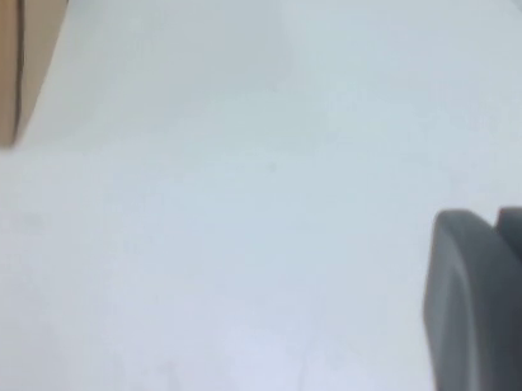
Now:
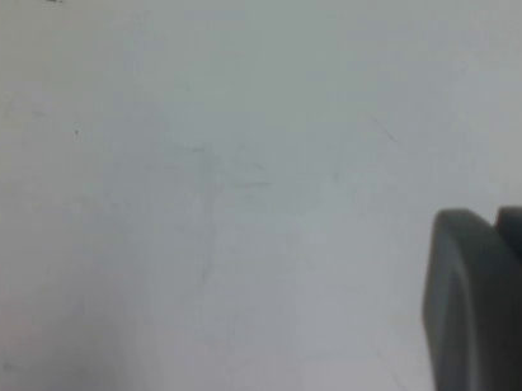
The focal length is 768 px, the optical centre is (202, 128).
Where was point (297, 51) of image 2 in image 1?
[259, 261]
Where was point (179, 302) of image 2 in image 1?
out of view
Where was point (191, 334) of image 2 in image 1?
out of view
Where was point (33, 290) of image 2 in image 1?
out of view
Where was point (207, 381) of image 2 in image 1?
out of view
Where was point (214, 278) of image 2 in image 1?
out of view
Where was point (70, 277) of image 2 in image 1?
out of view
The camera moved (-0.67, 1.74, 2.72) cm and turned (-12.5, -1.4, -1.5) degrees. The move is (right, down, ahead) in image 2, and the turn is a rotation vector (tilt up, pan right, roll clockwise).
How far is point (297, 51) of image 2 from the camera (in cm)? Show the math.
Match in image 1: (259, 261)
Lens distortion: small
With the camera's turn undone = (259, 261) rotated by (12.5, 1.4, 1.5) degrees = (276, 94)
Parallax in y = 94 - 51 = 43 px
Pixels from centre = 94 - 128 = -34 px
Depth = (focal length * move down - pixels from centre * move ahead) / parallax = (768 * 1.74 - (-34) * 2.72) / 43 = (1336.32 - (-92.48)) / 43 = 1428.8 / 43 = 33.2 cm
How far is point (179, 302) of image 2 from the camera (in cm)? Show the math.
Match in image 1: out of view, so can't triangulate
Estimated depth ≈ 23.9 cm
